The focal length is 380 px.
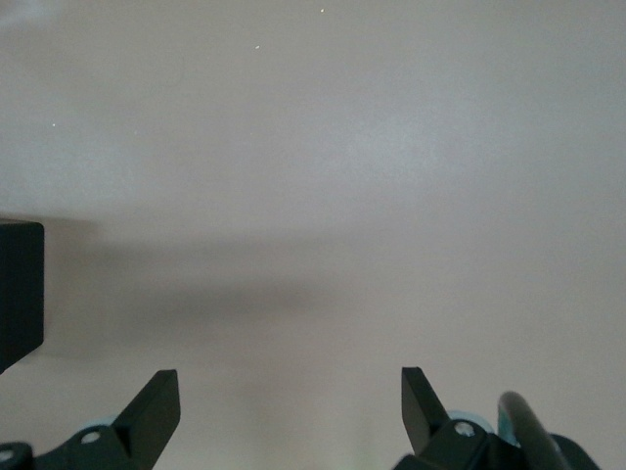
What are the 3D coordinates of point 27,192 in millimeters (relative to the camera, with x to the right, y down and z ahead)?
(-487, -75, 635)

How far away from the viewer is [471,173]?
0.594 metres

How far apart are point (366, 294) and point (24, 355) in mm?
580

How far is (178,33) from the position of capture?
1.935 ft

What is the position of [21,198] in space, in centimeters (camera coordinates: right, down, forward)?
(-50.0, -6.5, 63.7)

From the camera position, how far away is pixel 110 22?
23.34 inches

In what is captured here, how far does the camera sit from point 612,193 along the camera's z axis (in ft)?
1.921

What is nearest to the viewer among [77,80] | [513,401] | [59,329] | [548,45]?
[513,401]

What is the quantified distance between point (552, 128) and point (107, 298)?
78.0 cm

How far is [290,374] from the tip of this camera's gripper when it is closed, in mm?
520

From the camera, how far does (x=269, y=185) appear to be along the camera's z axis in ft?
2.010

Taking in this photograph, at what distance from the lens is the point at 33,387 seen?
0.680 metres

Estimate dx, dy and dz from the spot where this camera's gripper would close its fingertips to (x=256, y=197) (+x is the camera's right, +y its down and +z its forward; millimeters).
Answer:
(-85, -123, 452)

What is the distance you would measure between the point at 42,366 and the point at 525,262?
2.804ft

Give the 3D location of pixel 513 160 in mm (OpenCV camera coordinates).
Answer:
(309, -119, 588)

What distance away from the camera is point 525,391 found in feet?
2.077

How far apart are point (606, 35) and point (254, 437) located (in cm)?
85.5

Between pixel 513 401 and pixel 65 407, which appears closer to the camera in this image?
pixel 513 401

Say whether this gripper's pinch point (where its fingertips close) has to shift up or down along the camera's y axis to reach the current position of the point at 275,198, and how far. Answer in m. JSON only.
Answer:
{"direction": "up", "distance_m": 0.122}

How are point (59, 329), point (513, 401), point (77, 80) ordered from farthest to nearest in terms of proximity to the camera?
point (59, 329) → point (77, 80) → point (513, 401)

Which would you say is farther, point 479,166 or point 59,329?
point 59,329

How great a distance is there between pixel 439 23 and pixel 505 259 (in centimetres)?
38.0

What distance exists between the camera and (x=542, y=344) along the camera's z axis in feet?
2.040

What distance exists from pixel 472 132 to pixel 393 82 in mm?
145

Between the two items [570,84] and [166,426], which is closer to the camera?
[166,426]

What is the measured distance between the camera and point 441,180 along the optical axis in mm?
597

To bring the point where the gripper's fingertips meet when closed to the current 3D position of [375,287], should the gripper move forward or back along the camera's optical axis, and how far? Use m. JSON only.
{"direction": "forward", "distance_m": 0.461}
